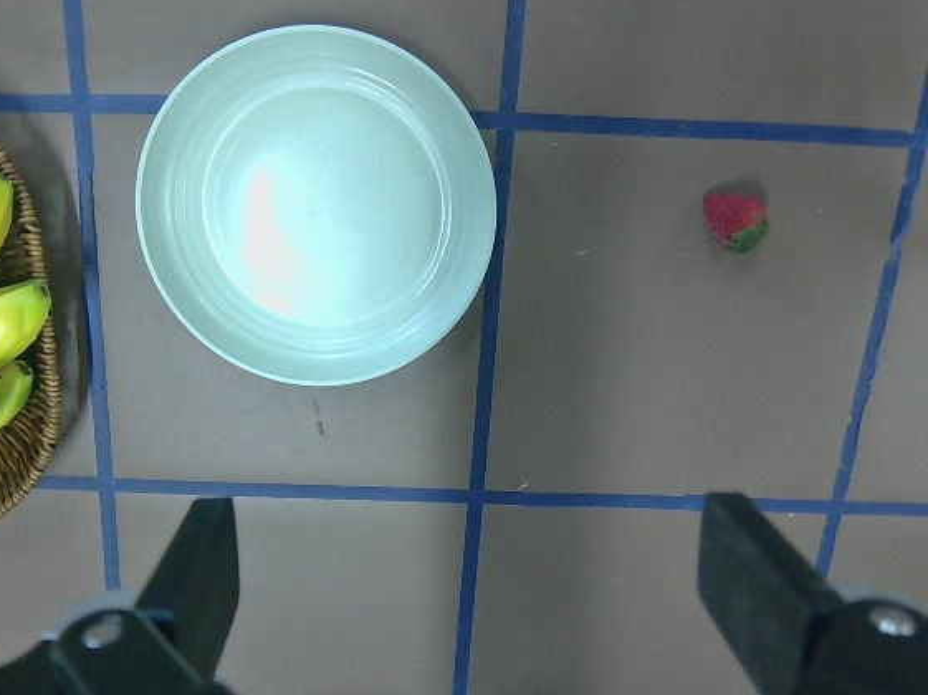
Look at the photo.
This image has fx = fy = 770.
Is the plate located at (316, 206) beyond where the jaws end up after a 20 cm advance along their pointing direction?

Yes.

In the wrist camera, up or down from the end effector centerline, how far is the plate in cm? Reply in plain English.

To line the gripper up with the plate in its own frame, it must move 4.6 cm up.

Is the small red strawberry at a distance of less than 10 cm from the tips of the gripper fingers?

No.

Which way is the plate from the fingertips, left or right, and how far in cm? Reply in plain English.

I need to move sideways to line up with the plate, and the move is 7.2 cm left.

